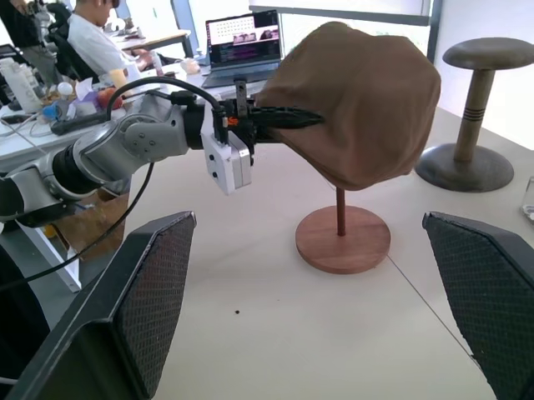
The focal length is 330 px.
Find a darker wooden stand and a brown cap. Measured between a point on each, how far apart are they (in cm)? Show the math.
Darker wooden stand: pixel (342, 239), depth ≈ 48.4 cm
Brown cap: pixel (373, 87), depth ≈ 34.7 cm
Gap in the image plane ≈ 17.7 cm
Depth gap = 48.4 − 34.7 = 13.7 cm
Total distance = √(gap in the image plane² + depth gap²) = √(17.7² + 13.7²) = 22.4 cm
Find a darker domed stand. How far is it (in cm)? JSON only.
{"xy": [460, 167], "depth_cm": 58.4}
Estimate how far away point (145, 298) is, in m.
0.066
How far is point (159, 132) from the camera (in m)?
0.343
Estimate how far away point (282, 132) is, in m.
0.345
